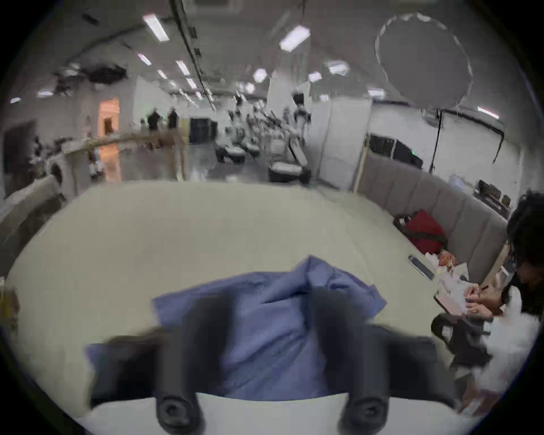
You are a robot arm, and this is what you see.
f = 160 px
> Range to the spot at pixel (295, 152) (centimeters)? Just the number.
240.0
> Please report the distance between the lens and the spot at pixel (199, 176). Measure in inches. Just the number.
99.0
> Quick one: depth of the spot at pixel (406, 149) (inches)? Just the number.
117.4
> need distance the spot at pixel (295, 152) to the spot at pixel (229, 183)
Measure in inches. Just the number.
71.3
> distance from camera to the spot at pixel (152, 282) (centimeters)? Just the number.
26.5
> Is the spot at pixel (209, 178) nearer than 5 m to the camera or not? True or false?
True
